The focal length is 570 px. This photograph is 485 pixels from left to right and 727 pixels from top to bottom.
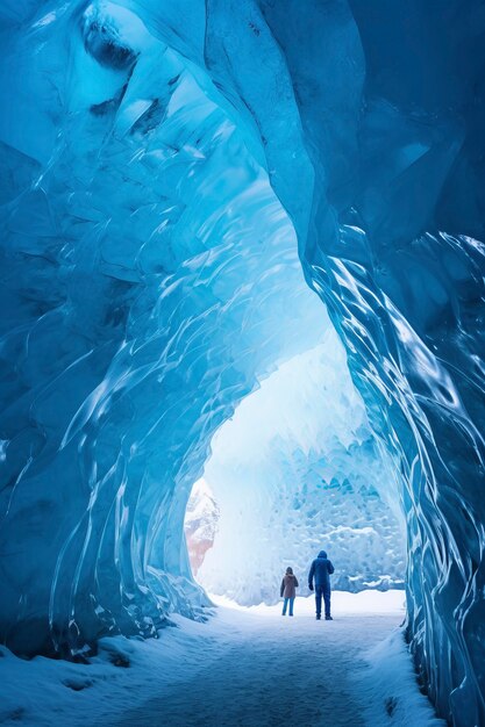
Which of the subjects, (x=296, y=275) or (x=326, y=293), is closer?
(x=326, y=293)

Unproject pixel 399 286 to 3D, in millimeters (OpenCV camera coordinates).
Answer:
(943, -465, 3410)

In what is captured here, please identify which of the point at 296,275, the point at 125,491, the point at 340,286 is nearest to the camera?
the point at 340,286

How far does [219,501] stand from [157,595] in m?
12.7

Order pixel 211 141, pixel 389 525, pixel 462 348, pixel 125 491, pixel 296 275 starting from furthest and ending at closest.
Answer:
pixel 389 525
pixel 296 275
pixel 125 491
pixel 211 141
pixel 462 348

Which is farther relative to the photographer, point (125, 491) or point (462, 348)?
point (125, 491)

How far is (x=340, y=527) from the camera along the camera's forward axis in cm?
1688

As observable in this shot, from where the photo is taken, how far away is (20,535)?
553 centimetres

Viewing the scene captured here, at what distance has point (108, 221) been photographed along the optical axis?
5.96 metres

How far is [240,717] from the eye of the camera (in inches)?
158

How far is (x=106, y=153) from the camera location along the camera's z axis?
5.55 m

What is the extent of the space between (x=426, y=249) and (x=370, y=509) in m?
15.0

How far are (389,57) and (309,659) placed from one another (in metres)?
5.88

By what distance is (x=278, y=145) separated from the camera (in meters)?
5.11

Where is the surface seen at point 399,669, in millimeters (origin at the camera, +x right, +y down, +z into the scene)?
(1382, 2698, 4996)

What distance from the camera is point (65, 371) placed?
19.7 feet

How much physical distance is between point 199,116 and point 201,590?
31.2 ft

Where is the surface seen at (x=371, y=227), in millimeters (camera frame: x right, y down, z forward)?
(799, -846, 3512)

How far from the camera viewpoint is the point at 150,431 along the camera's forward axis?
8773mm

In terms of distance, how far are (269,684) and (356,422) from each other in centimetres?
1283

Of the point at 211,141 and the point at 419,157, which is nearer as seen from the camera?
the point at 419,157

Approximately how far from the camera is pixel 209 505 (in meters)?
29.3

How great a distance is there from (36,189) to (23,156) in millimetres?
323
